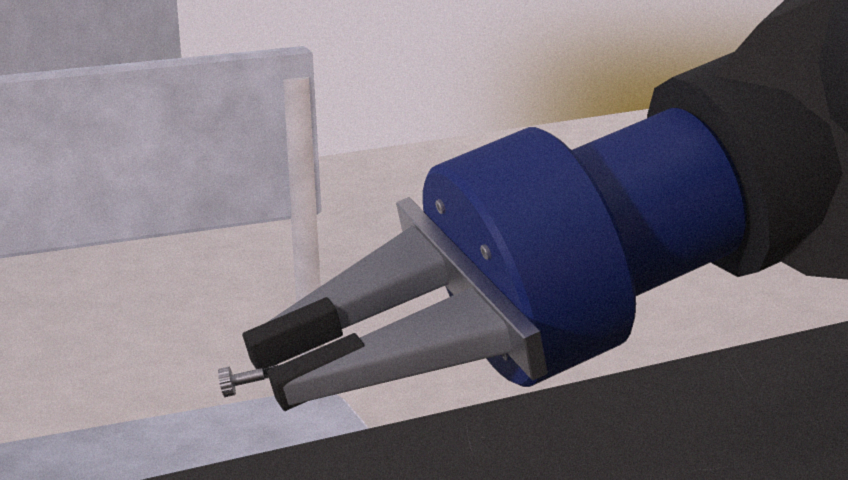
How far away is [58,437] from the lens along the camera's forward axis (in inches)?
64.18

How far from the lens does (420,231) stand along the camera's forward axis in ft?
1.765

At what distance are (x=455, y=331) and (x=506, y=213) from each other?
41 millimetres

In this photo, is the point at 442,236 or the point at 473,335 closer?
the point at 473,335

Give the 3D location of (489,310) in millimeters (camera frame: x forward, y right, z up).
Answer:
(495, 21, -23)

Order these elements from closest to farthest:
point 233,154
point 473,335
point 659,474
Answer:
point 473,335 < point 659,474 < point 233,154

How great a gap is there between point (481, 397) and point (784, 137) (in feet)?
7.781

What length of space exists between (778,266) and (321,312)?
3143 mm

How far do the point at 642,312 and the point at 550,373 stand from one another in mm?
2798

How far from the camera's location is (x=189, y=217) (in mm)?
1613

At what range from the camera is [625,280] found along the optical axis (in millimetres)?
496

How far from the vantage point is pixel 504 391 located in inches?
113.62

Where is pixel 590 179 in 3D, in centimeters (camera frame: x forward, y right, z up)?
(49.6, 5.4, 2.0)

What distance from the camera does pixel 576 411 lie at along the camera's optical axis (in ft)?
2.873

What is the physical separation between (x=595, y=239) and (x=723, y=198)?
56 mm

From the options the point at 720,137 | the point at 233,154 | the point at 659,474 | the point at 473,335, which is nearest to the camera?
the point at 473,335

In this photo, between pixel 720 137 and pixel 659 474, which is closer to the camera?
pixel 720 137

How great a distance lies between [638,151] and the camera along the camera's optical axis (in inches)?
20.40

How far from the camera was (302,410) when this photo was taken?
1.677m

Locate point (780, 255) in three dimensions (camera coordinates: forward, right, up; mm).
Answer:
(534, 124, -5)

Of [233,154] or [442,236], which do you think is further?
[233,154]

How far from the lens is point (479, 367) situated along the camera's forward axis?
118.33 inches
